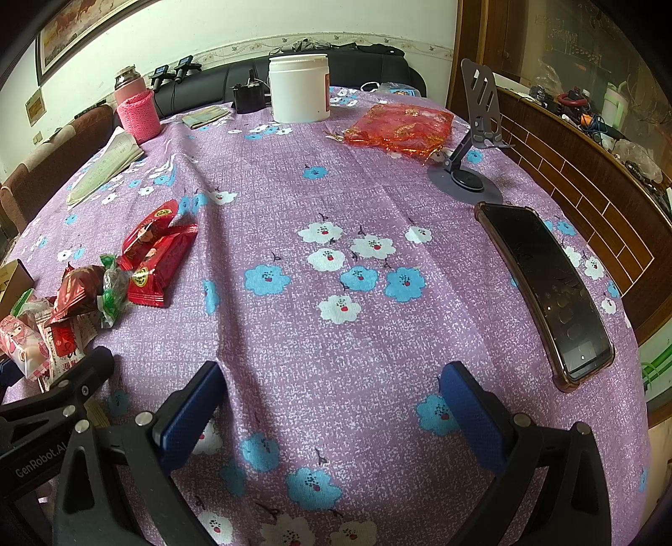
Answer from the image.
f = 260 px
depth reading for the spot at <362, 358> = 0.117 meters
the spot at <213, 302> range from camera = 0.118 meters
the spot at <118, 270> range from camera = 0.134 meters
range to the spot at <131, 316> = 0.129 meters
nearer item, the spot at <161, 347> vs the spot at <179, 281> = the spot at <161, 347>
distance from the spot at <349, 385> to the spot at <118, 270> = 0.167 meters
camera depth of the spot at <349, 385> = 0.109 meters
